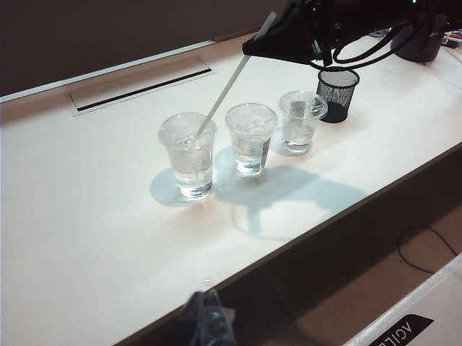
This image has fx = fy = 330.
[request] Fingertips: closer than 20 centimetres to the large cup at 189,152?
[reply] No.
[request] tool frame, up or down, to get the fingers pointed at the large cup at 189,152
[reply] Down.
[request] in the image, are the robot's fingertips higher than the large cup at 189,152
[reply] No.
